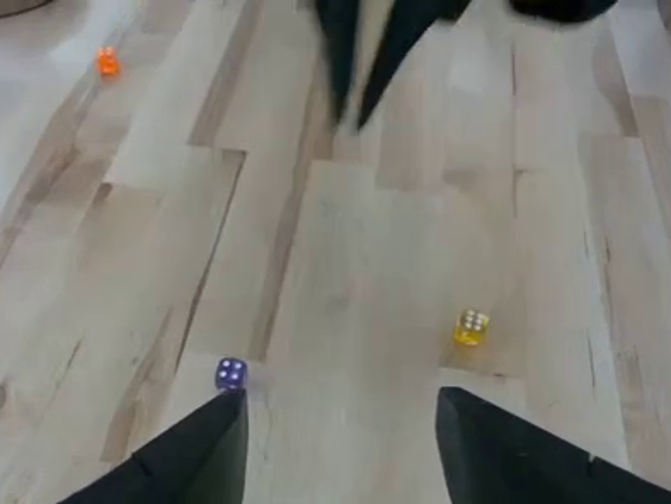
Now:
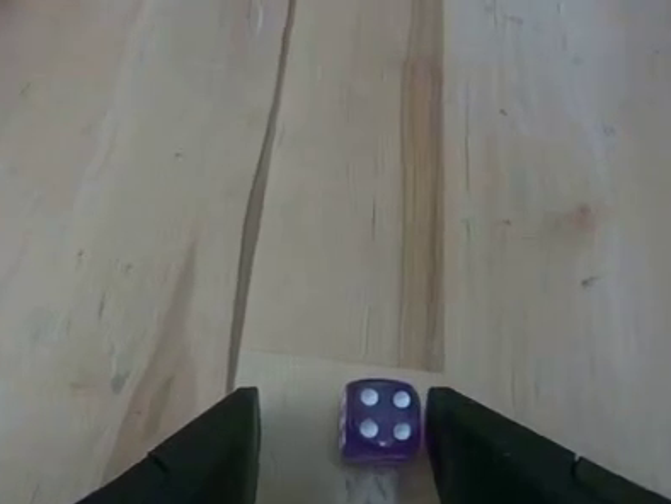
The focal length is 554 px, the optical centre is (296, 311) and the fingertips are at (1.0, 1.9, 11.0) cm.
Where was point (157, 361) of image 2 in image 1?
[149, 354]
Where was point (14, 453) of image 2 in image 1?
[93, 384]
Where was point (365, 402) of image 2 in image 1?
[224, 365]
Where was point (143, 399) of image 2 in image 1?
[142, 369]
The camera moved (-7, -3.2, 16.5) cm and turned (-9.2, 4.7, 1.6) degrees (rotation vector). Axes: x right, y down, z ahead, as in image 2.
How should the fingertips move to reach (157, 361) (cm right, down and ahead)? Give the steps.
Match in image 1: (149, 354)
Lens distortion: small
Without the rotation = (149, 354) rotated by (9.2, -4.7, -1.6) degrees = (99, 270)
Parallax in y = 270 - 361 = -91 px
Pixels from centre = 270 - 311 = -41 px
Depth = (focal length * move down - pixels from centre * move ahead) / parallax = (554 * (-3.2) - (-41) * 16.5) / (-91) = (-1772.8 - (-676.5)) / (-91) = -1096.3 / (-91) = 12.0 cm
Right of the camera = (x - centre x) * depth / focal length = (157 - 296) * 12.0 / 554 = -3.0 cm
Down from the camera = (y - centre y) * depth / focal length = (361 - 311) * 12.0 / 554 = 1.1 cm
From the fingertips = (right, down, depth) - fingertips = (-3.0, 1.1, 12.0) - (1.0, 1.9, 11.0) = (-4.0, -0.8, 1.0) cm
Is that point where the fingertips would close? maybe
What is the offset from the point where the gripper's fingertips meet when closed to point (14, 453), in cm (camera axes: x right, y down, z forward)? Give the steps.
Match in image 1: (93, 384)
Lens distortion: small
Without the rotation = (93, 384) rotated by (9.2, -4.7, -1.6) degrees = (43, 302)
Parallax in y = 302 - 453 = -151 px
Pixels from centre = 302 - 311 = -9 px
Depth = (focal length * move down - pixels from centre * move ahead) / parallax = (554 * (-3.2) - (-9) * 16.5) / (-151) = (-1772.8 - (-148.5)) / (-151) = -1624.3 / (-151) = 10.8 cm
Right of the camera = (x - centre x) * depth / focal length = (14 - 296) * 10.8 / 554 = -5.5 cm
Down from the camera = (y - centre y) * depth / focal length = (453 - 311) * 10.8 / 554 = 2.8 cm
From the fingertips = (right, down, depth) - fingertips = (-5.5, 2.8, 10.8) - (1.0, 1.9, 11.0) = (-6.5, 0.9, -0.2) cm
Is that point where the fingertips would close? no
